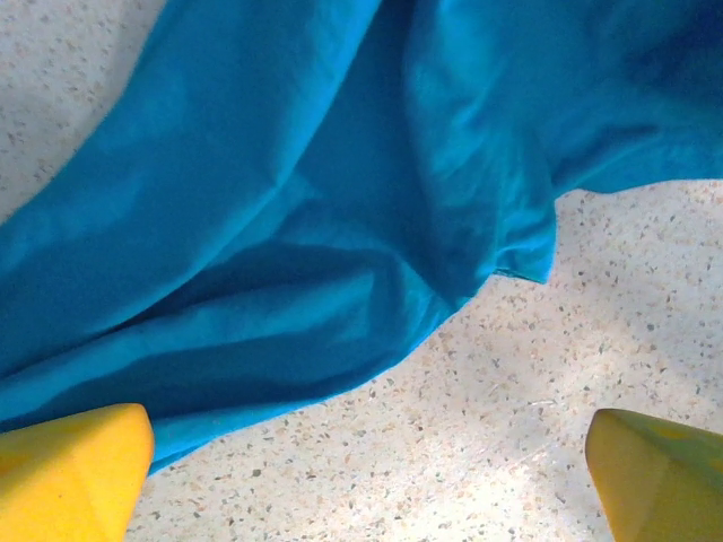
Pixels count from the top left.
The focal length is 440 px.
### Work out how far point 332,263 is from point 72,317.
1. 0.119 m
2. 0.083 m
1.

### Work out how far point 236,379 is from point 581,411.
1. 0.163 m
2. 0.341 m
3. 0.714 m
1.

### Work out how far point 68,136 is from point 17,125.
0.024 m.

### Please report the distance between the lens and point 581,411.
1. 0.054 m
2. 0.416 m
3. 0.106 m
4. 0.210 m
4.

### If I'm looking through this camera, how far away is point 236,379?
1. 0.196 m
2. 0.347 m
1.

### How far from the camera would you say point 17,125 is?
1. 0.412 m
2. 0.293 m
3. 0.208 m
3.

